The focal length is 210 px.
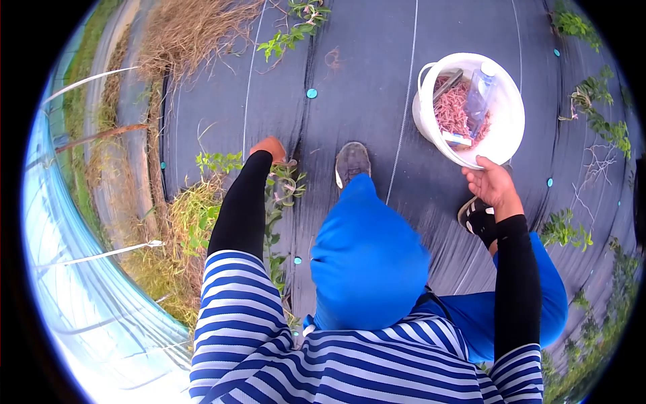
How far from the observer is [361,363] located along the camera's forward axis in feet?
0.545

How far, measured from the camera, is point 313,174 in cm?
63.0

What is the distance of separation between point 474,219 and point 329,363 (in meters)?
0.561

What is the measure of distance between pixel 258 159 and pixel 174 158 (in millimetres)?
611

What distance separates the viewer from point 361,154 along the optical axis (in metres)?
0.568

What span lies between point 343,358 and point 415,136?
581mm

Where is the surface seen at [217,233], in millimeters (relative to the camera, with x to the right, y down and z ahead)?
(-179, 42, 273)

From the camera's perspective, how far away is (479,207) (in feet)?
1.661

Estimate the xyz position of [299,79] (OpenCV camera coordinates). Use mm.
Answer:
(-111, -376, 526)

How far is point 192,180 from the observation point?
67.4 cm

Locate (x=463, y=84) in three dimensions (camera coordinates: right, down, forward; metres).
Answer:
(0.338, -0.324, 0.401)

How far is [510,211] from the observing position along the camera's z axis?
0.278 meters

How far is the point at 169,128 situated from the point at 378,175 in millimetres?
898

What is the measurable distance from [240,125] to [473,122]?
681 mm

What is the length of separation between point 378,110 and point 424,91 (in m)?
0.233

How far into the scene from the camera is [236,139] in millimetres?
607

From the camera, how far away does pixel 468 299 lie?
359mm

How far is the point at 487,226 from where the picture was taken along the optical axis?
472mm
